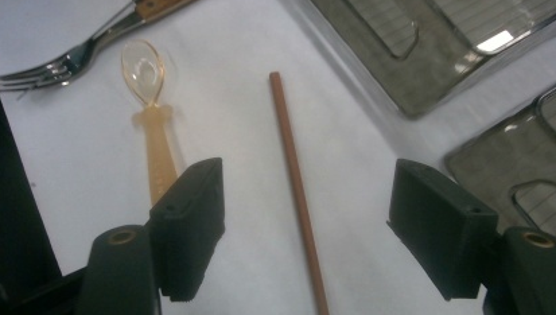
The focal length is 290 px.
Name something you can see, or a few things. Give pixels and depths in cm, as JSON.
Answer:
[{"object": "amber plastic spoon", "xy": [148, 111], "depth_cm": 19.4}, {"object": "wooden-handled fork", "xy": [59, 62], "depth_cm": 20.9}]

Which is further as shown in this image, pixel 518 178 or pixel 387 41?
pixel 387 41

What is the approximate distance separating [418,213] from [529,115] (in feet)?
0.335

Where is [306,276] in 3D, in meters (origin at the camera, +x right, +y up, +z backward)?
(0.017, -0.072, -0.176)

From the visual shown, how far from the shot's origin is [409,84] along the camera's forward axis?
0.624 feet

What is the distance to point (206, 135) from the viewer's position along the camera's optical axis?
201mm

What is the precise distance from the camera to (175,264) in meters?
0.069

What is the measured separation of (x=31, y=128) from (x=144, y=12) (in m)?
0.112

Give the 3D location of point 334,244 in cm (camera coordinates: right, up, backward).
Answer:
(3.5, -5.4, -18.3)

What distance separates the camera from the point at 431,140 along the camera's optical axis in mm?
209

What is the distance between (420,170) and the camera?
0.294 ft

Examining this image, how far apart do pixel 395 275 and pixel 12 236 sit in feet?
0.788

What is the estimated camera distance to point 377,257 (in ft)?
0.595

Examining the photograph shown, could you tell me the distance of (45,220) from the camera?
177 mm

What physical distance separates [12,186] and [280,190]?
0.177 meters

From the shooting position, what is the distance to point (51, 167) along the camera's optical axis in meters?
0.187

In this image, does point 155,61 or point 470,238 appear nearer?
point 470,238

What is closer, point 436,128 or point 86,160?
point 86,160
